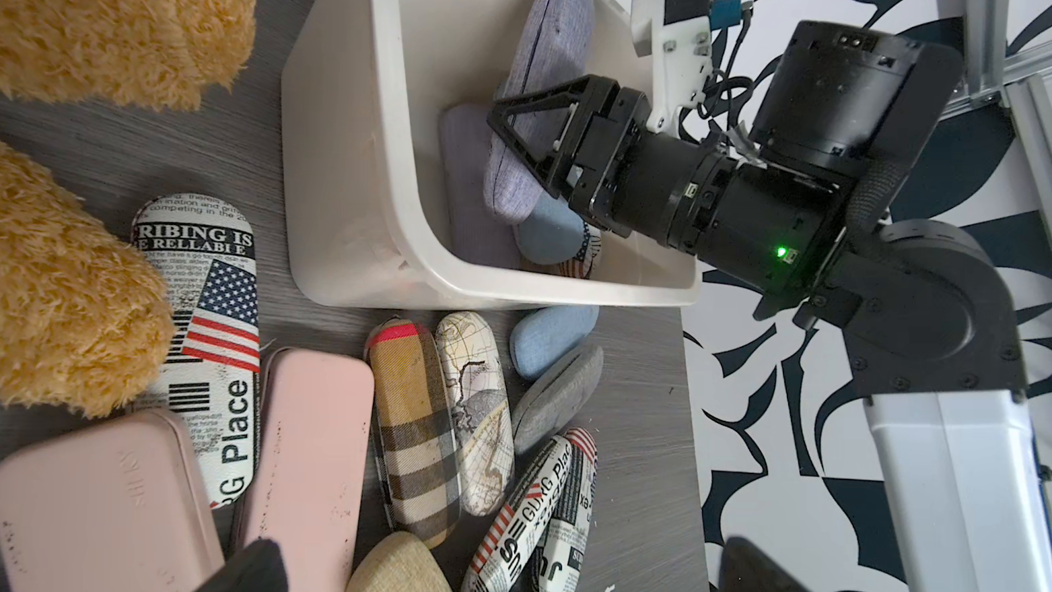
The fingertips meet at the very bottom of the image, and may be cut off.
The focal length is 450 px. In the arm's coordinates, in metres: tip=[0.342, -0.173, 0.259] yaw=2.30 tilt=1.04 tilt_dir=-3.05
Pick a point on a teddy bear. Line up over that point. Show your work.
Teddy bear: pixel (8, 257)
Where the gripper would land: (211, 505)
Offset right in the image: about -0.094 m
Offset up in the image: about 0.090 m
Image right, in the arm's axes = (cos(yaw), sin(yaw)) = (cos(2.30), sin(2.30)) = (-0.666, 0.746)
Image up, in the arm's axes = (-sin(yaw), cos(yaw)) = (-0.746, -0.666)
Move = offset right * image right + offset up * image up = -0.094 * (-0.666, 0.746) + 0.090 * (-0.746, -0.666) = (-0.005, -0.130) m
Target = tip + move = (0.342, -0.173) + (-0.005, -0.130) = (0.337, -0.303) m
Length of the move = sqrt((-0.005)^2 + (-0.130)^2) = 0.130 m
Already lined up (within 0.02 m)? 0.130 >= 0.02, so no
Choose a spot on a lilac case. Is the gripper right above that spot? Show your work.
Lilac case: pixel (552, 28)
Where the gripper would land: (211, 505)
Offset right in the image: about 0.122 m
Offset up in the image: about 0.277 m
Image right, in the arm's axes = (cos(yaw), sin(yaw)) = (cos(2.30), sin(2.30)) = (-0.666, 0.746)
Image up, in the arm's axes = (-sin(yaw), cos(yaw)) = (-0.746, -0.666)
Move = offset right * image right + offset up * image up = 0.122 * (-0.666, 0.746) + 0.277 * (-0.746, -0.666) = (-0.288, -0.093) m
Target = tip + move = (0.342, -0.173) + (-0.288, -0.093) = (0.054, -0.266) m
Length of the move = sqrt((-0.288)^2 + (-0.093)^2) = 0.303 m
Lined up (within 0.02 m)? 0.303 >= 0.02, so no
